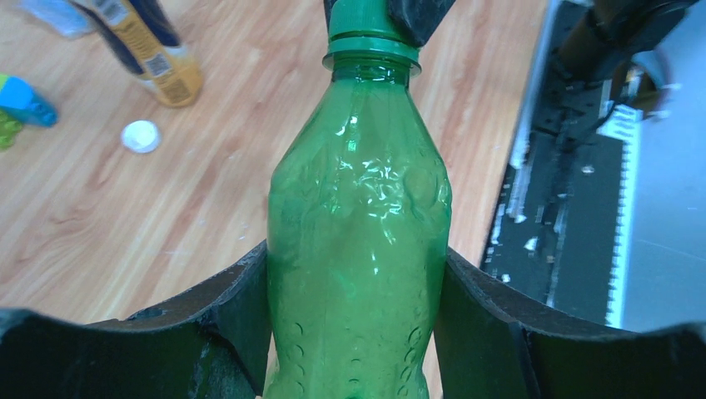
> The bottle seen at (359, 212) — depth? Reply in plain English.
Approximately 0.096 meters.
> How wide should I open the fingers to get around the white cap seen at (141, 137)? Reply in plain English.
Maybe 0.036 meters.
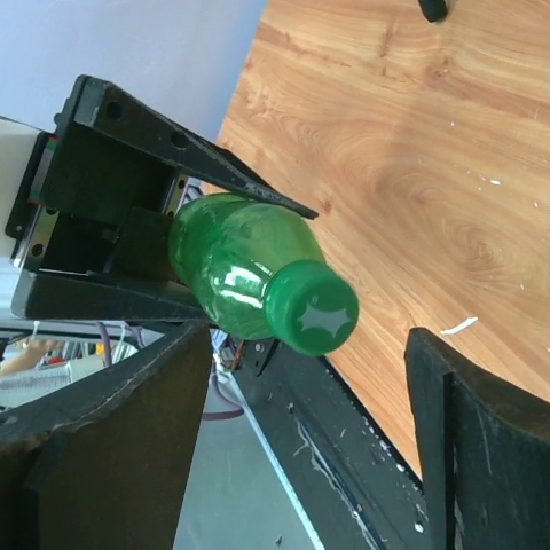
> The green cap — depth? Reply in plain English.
Approximately 0.160 meters.
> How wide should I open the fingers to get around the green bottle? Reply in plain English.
Maybe 0.053 meters.
